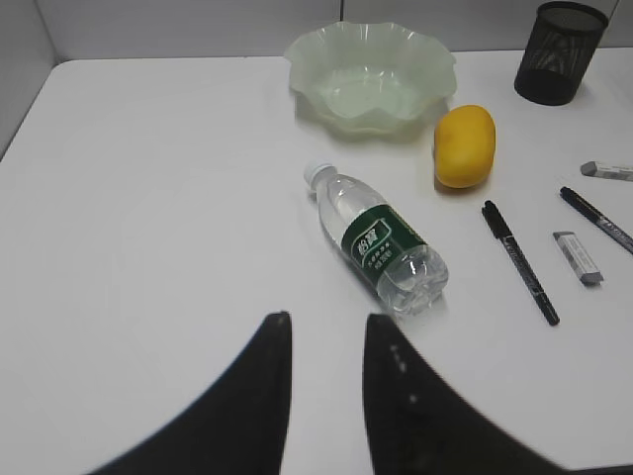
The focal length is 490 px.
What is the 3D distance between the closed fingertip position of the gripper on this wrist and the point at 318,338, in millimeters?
277

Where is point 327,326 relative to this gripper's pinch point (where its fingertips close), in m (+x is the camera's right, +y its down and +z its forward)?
(0.007, 0.051, 0.278)

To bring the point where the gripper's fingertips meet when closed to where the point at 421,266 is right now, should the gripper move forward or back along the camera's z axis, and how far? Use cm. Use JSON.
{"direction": "forward", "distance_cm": 26.4}

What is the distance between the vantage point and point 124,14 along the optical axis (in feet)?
2.125

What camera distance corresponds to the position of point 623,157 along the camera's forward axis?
0.559m

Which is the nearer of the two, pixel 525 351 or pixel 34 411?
pixel 34 411

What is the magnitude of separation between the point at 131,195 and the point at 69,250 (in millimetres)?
83

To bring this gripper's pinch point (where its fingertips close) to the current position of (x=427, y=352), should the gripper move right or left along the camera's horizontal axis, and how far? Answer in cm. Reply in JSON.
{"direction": "right", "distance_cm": 8.5}

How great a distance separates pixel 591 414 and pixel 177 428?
0.374m

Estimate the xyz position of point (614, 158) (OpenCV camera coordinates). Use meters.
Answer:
(0.338, -0.070, 0.557)

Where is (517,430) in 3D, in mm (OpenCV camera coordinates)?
(141, 148, 345)

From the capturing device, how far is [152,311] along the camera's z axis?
0.405m

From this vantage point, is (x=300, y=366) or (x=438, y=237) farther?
(x=438, y=237)

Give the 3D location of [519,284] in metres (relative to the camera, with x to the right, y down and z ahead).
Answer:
(0.179, 0.057, 0.432)

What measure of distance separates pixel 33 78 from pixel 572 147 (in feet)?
2.158

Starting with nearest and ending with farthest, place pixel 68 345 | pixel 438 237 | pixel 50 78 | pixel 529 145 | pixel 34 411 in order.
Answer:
pixel 34 411
pixel 68 345
pixel 438 237
pixel 529 145
pixel 50 78

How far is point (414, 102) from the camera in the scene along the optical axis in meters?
0.591

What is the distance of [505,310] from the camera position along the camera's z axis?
0.414m

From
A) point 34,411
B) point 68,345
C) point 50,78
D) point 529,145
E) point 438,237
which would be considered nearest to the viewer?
point 34,411

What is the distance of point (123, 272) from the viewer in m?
0.431

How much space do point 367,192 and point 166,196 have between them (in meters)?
0.208

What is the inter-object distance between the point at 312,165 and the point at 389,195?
0.086m

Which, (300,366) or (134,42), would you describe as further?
(134,42)

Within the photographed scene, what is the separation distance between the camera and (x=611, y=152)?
1.850ft

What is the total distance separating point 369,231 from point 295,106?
270 mm

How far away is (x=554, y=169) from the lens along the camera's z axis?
54.0 cm

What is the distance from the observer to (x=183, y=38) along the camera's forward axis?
67.8 cm
